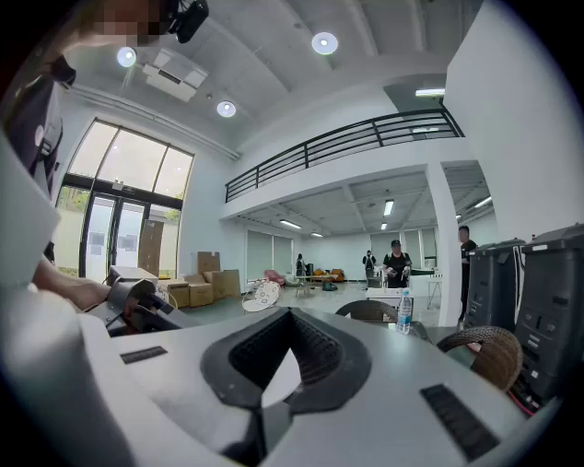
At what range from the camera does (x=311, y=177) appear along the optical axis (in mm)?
2421

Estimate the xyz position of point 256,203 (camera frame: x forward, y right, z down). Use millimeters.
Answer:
(3075, -805, -692)

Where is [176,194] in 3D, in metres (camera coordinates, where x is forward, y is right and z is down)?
(3.212, -3.260, -1.115)

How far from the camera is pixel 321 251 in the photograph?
6817 mm

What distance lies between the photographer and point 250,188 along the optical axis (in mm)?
3572

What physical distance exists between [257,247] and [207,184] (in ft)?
9.11

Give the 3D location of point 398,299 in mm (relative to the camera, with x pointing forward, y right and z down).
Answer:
(1455, 1402, 865)

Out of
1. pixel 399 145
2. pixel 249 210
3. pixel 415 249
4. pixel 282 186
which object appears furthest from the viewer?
pixel 415 249

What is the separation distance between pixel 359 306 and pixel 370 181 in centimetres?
249.7

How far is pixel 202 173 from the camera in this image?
3.63m

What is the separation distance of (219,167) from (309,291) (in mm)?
5361

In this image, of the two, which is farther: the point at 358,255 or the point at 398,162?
the point at 358,255

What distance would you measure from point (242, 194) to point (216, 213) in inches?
40.97

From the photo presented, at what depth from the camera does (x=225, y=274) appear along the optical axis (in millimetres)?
3554

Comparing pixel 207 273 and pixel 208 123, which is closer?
pixel 207 273

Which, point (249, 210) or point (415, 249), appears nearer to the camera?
point (249, 210)

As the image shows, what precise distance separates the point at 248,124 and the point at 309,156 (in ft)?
9.84

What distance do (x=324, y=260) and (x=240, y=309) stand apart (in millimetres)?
4931

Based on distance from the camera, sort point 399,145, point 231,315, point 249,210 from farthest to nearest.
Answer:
point 249,210 > point 231,315 > point 399,145

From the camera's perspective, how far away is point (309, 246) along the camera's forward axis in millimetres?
7145

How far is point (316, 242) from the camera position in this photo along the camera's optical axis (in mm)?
7014

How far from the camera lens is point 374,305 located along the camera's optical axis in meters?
0.95

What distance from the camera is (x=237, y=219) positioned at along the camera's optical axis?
4502 millimetres
